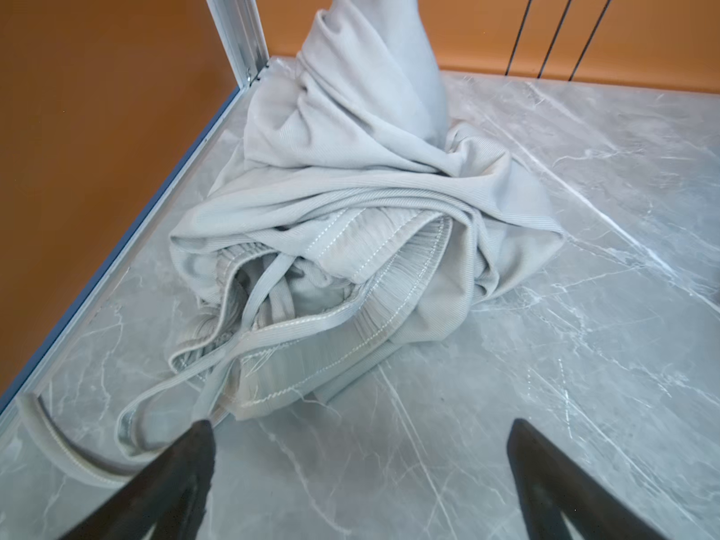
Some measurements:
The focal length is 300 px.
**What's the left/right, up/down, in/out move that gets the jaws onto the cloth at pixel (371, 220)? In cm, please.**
Right: 0.6 cm / up: 3.7 cm / forward: 8.7 cm

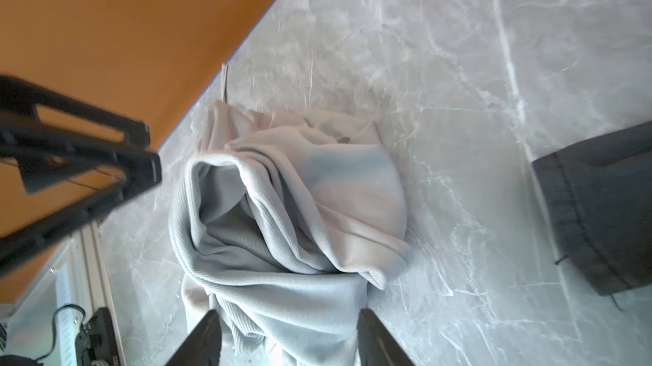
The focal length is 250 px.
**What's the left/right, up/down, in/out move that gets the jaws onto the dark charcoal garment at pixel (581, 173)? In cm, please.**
Right: 19.2 cm / up: 1.7 cm / forward: 8.3 cm

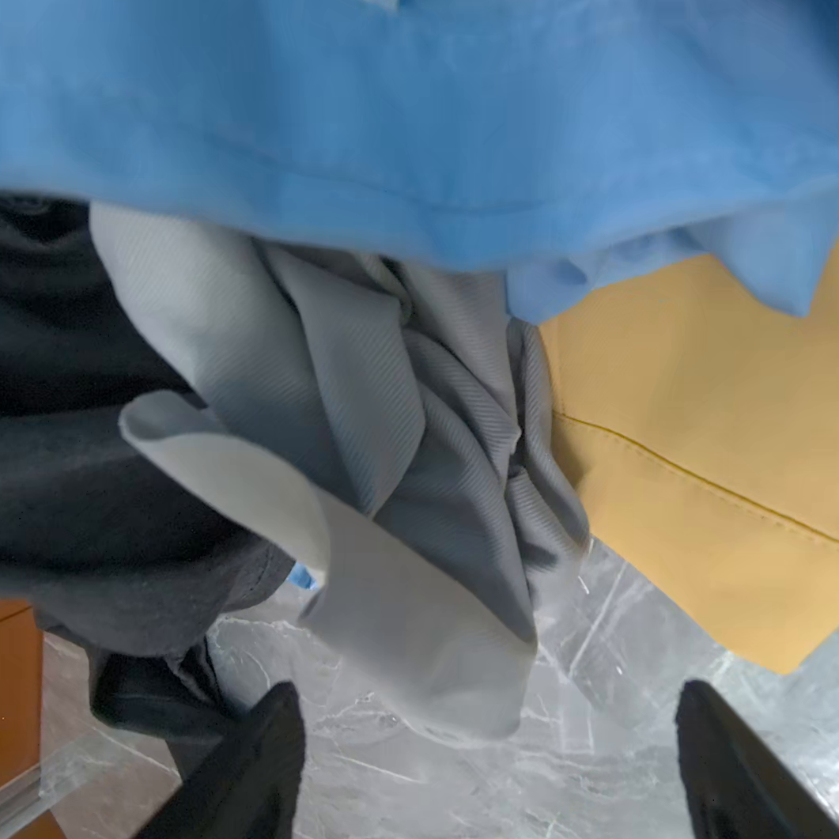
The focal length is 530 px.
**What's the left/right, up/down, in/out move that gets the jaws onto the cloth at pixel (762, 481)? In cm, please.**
Right: 6.7 cm / up: 1.5 cm / forward: 4.3 cm

